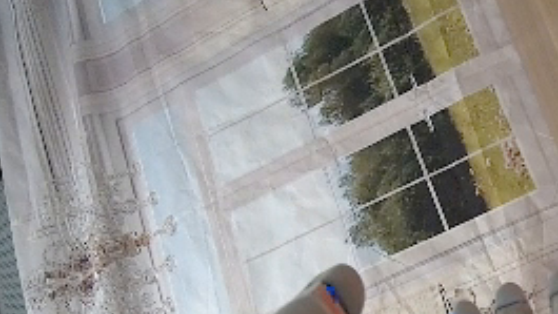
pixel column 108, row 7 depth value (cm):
94.8
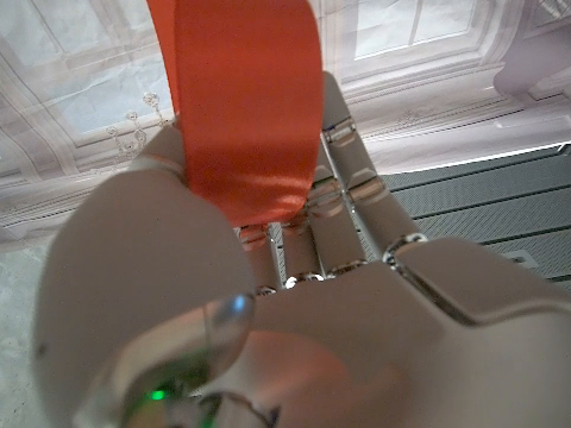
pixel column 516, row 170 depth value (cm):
156.6
